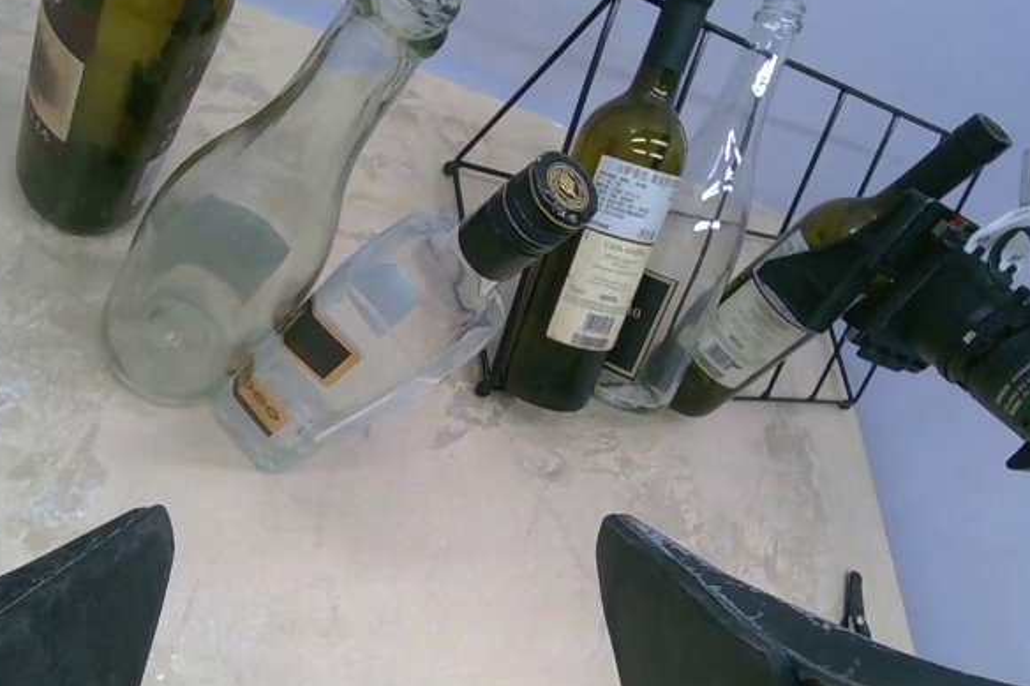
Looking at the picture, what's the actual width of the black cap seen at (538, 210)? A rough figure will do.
About 3 cm.

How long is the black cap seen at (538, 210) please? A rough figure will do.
5 cm end to end.

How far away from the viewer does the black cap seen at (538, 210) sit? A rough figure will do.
The camera is 26 cm from the black cap seen at (538, 210).

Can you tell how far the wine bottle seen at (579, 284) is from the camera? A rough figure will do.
The camera is 51 cm from the wine bottle seen at (579, 284).

